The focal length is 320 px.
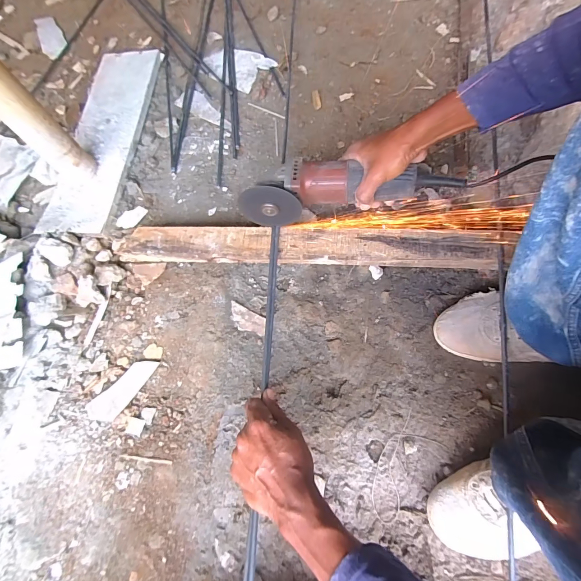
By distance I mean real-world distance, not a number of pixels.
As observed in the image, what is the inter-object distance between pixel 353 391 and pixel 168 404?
303 millimetres

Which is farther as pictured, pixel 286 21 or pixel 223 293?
pixel 286 21

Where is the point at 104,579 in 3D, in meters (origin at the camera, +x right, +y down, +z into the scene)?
(-0.253, 0.396, 0.434)

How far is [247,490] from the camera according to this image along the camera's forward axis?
36.5 centimetres

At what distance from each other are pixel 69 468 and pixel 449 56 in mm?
1110

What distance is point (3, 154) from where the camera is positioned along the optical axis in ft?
2.532

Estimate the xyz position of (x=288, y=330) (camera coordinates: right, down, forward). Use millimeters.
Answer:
(-3, 70, 554)

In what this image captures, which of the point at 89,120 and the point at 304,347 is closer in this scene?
the point at 304,347

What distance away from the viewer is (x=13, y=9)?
991 millimetres

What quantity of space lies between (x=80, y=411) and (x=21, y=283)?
27.5cm

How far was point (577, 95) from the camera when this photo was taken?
356 millimetres

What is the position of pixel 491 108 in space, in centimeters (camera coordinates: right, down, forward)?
(24.1, -21.7, 39.1)

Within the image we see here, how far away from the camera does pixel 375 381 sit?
0.532 meters

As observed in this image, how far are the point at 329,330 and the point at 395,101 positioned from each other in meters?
0.557

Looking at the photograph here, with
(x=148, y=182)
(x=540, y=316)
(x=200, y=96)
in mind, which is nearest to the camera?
(x=540, y=316)

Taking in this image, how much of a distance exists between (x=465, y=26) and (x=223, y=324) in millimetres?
881

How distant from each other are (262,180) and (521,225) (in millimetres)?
401

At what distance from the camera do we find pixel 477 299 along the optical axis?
0.508m

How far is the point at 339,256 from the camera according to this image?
53.9 cm

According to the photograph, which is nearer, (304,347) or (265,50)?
(304,347)

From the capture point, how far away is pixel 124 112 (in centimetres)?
78.0

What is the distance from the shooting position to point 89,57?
2.915ft

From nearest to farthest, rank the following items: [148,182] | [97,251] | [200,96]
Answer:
[97,251]
[148,182]
[200,96]
